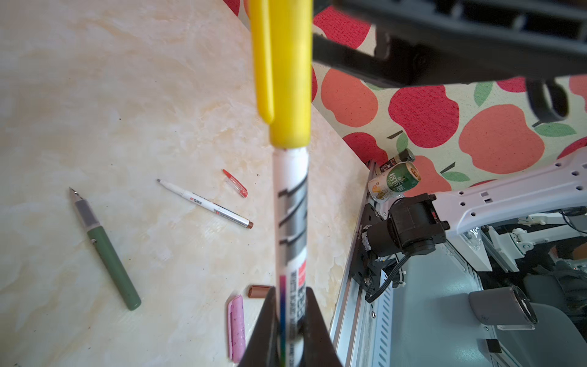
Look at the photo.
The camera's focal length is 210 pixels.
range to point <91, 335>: 17.0 cm
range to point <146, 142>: 26.8 cm
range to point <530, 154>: 50.7 cm
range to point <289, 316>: 7.0 cm
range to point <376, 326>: 35.4 cm
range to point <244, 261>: 27.3 cm
